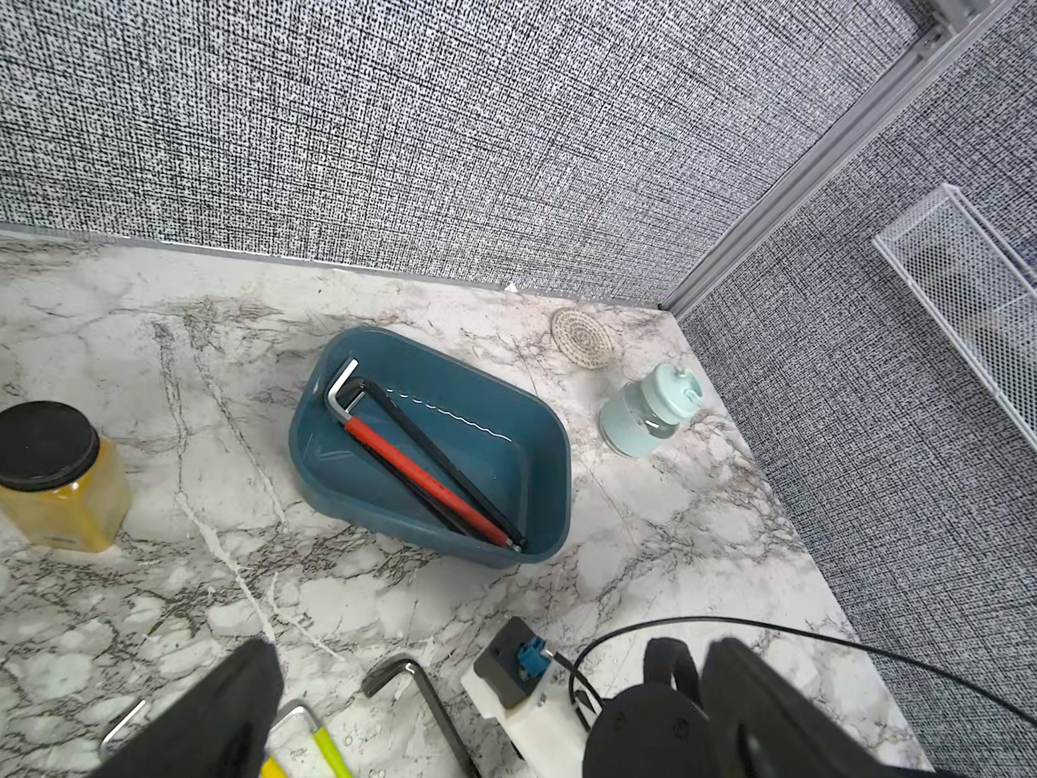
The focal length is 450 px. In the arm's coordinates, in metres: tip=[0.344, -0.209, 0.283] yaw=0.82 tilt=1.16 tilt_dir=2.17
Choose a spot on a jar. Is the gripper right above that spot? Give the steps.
Jar: at (52, 476)
Going straight down, the gripper lands at: (295, 727)
Offset right in the image ≈ -0.149 m
Offset up in the image ≈ 0.088 m
Image right, in the arm's axes = (cos(yaw), sin(yaw)) = (cos(0.82), sin(0.82)) = (0.682, 0.731)
Image up, in the arm's axes = (-sin(yaw), cos(yaw)) = (-0.731, 0.682)
Move = offset right · image right + offset up · image up = -0.149 · (0.682, 0.731) + 0.088 · (-0.731, 0.682) = (-0.166, -0.049) m
Goal = tip + move = (0.344, -0.209) + (-0.166, -0.049) = (0.178, -0.258) m
Length of the move = √((-0.166)² + (-0.049)²) = 0.173 m
Lined up (within 0.02 m)? 0.173 ≥ 0.02, so no
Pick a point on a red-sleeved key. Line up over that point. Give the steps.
Red-sleeved key: at (418, 476)
Going straight down, the gripper lands at: (295, 727)
Offset right in the image ≈ 0.061 m
Offset up in the image ≈ 0.175 m
Image right, in the arm's axes = (cos(yaw), sin(yaw)) = (cos(0.82), sin(0.82)) = (0.682, 0.731)
Image up, in the arm's axes = (-sin(yaw), cos(yaw)) = (-0.731, 0.682)
Move = offset right · image right + offset up · image up = 0.061 · (0.682, 0.731) + 0.175 · (-0.731, 0.682) = (-0.086, 0.164) m
Goal = tip + move = (0.344, -0.209) + (-0.086, 0.164) = (0.258, -0.045) m
Length of the move = √((-0.086)² + 0.164²) = 0.185 m
Lined up before moving (within 0.02 m)? 0.185 ≥ 0.02, so no
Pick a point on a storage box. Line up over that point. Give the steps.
Storage box: at (481, 441)
Going straight down, the gripper lands at: (295, 727)
Offset right in the image ≈ 0.130 m
Offset up in the image ≈ 0.236 m
Image right, in the arm's axes = (cos(yaw), sin(yaw)) = (cos(0.82), sin(0.82)) = (0.682, 0.731)
Image up, in the arm's axes = (-sin(yaw), cos(yaw)) = (-0.731, 0.682)
Move = offset right · image right + offset up · image up = 0.130 · (0.682, 0.731) + 0.236 · (-0.731, 0.682) = (-0.084, 0.256) m
Goal = tip + move = (0.344, -0.209) + (-0.084, 0.256) = (0.260, 0.047) m
Length of the move = √((-0.084)² + 0.256²) = 0.269 m
Lined up before moving (within 0.02 m)? 0.269 ≥ 0.02, so no
